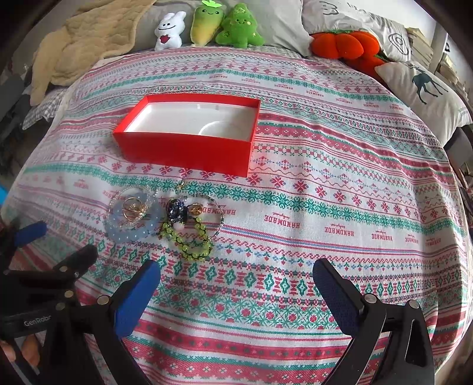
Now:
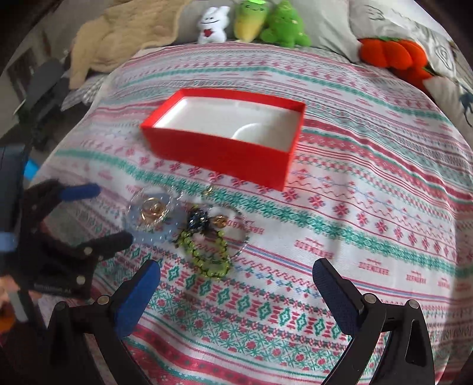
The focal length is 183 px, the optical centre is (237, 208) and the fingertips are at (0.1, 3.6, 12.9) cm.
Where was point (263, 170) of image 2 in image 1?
[227, 161]
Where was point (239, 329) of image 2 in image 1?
[231, 299]
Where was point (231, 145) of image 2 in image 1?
[198, 141]
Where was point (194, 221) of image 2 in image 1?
[174, 211]
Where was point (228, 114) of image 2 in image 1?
[190, 116]
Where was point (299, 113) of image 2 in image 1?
[254, 109]
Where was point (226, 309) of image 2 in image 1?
[216, 284]
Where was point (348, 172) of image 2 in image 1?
[303, 154]
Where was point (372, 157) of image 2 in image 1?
[323, 139]
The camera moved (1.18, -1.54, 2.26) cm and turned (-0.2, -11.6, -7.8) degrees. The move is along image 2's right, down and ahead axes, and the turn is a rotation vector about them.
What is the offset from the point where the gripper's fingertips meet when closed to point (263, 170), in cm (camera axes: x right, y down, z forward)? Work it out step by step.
In image 1: (227, 161)
Lens distortion: small
Corrected for the turn = (227, 161) rotated by (0.2, 11.6, 7.8) degrees = (271, 161)
Parallax in y = 161 - 170 = -9 px, too small to triangulate
Depth ~ 17.2 cm
Right of the camera = (x - centre x) * depth / focal length = (263 - 237) * 17.2 / 183 = 2.4 cm
Down from the camera = (y - centre y) * depth / focal length = (170 - 208) * 17.2 / 183 = -3.6 cm
Offset = (right, down, depth) - fingertips = (2.4, -3.6, 17.2) - (0.1, 3.6, 12.9) = (2.3, -7.2, 4.3) cm
Would the fingertips close on that exact spot? no
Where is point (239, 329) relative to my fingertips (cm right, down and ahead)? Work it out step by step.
In image 1: (231, 299)
Lens distortion: too large to triangulate
Depth ~ 11.9 cm
Right of the camera ~ 0.2 cm
Down from the camera ~ 9.3 cm
Offset = (right, down, depth) - fingertips = (0.2, 9.3, 11.9) - (0.1, 3.6, 12.9) = (0.1, 5.7, -1.0) cm
Would the fingertips close on that exact spot? no
